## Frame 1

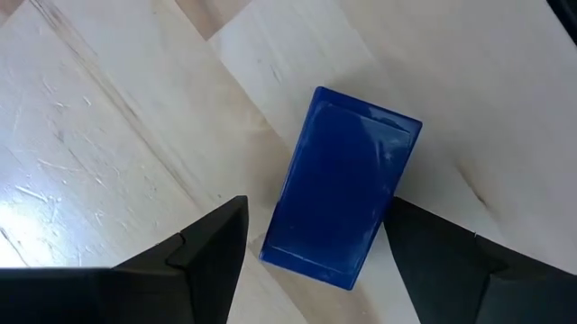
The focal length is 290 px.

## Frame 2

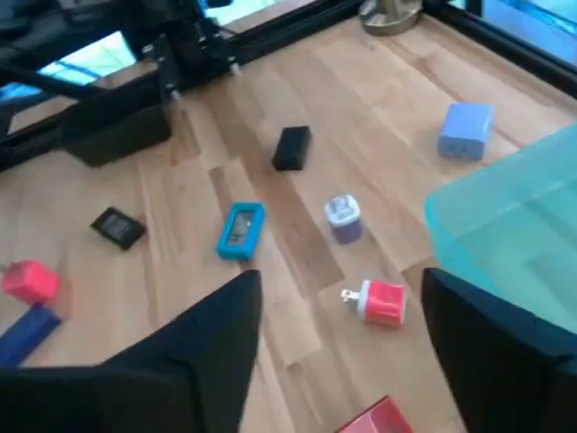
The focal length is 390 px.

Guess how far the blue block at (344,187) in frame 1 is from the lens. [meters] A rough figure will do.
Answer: approx. 0.09 m
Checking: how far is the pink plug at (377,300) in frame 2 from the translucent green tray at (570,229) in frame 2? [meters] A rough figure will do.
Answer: approx. 0.18 m
